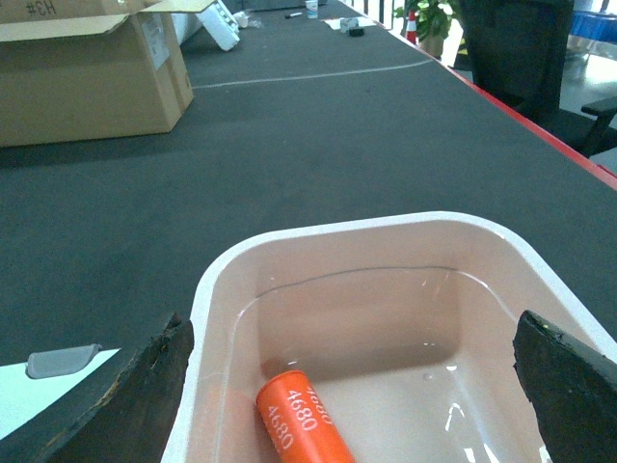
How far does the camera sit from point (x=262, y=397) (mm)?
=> 306 mm.
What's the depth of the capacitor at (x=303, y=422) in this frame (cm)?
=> 28.3 cm.
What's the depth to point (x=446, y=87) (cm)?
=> 102.3 cm.
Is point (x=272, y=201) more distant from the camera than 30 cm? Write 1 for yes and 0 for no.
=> 1
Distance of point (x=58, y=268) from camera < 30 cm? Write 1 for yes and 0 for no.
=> 0
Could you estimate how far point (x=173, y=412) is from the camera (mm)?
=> 92 mm.
